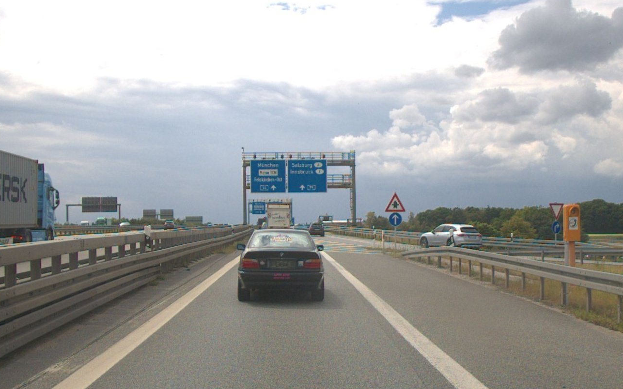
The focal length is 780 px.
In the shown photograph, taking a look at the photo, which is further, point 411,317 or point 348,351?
point 411,317

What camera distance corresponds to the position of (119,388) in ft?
23.1

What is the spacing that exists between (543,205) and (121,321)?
41145 millimetres

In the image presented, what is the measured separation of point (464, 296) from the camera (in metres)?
16.1

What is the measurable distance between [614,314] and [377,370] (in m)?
7.01

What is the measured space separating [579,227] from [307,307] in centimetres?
839

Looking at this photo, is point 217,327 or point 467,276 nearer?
point 217,327

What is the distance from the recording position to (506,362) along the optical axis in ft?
28.0

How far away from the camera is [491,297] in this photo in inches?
632

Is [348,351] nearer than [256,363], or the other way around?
[256,363]

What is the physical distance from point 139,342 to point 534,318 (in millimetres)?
6420

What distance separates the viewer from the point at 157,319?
12091 millimetres

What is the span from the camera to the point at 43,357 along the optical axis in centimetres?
860

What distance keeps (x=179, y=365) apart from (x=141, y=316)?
174 inches

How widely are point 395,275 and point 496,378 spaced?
47.8 feet

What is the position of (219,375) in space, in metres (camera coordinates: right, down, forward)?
(-0.91, 1.72, 7.70)

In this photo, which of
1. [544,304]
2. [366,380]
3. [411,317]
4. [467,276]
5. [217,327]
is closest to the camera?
[366,380]

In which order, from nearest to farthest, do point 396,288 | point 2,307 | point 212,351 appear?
point 2,307 → point 212,351 → point 396,288

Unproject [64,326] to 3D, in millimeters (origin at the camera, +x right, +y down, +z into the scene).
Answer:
(-3369, 1715, 10604)

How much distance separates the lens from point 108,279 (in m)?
13.1

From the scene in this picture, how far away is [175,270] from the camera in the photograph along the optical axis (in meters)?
23.6

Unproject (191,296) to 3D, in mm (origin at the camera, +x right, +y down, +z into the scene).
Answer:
(-2417, 1962, 15676)

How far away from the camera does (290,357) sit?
28.4 feet
